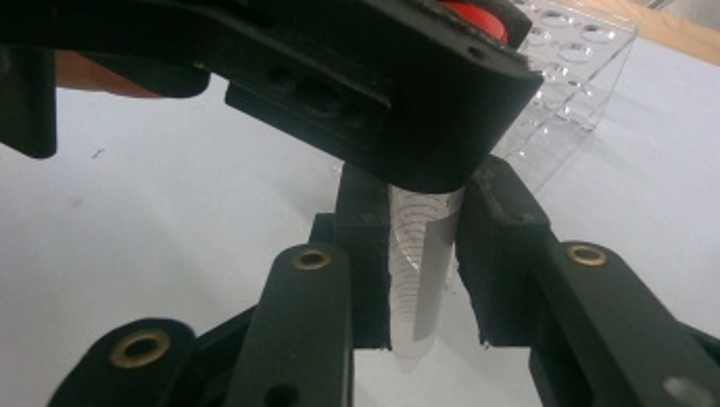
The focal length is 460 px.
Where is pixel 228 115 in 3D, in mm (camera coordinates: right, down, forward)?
(-88, -60, 312)

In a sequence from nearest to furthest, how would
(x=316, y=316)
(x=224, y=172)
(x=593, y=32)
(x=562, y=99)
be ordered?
(x=316, y=316)
(x=562, y=99)
(x=593, y=32)
(x=224, y=172)

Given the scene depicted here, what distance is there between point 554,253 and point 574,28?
0.679ft

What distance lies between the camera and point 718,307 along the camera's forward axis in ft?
0.657

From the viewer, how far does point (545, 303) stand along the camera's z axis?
7.6cm

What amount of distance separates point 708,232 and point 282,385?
0.261 m

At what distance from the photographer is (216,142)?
29.4cm

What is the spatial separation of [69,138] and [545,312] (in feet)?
1.052

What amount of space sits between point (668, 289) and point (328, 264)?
0.207 m

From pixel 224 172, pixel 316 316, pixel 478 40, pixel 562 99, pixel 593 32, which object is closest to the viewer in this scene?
pixel 316 316

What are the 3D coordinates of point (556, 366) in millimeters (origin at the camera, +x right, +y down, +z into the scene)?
(33, 27, 74)

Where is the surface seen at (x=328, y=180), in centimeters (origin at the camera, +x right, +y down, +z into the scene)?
(-1.8, -1.4, 26.8)

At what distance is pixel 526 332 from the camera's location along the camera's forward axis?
0.272ft

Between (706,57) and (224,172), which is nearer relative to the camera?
(224,172)

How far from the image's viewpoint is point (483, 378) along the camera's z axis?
0.189 meters

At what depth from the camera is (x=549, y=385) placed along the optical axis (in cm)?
7.4

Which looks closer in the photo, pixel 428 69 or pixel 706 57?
pixel 428 69

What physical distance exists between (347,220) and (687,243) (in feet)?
0.742

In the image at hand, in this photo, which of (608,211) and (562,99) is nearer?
(562,99)

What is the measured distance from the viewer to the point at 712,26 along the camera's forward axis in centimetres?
161.3

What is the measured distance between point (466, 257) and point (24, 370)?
20.9cm

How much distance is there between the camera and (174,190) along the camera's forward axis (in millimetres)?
269

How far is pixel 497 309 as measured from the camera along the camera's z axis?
8.1 centimetres
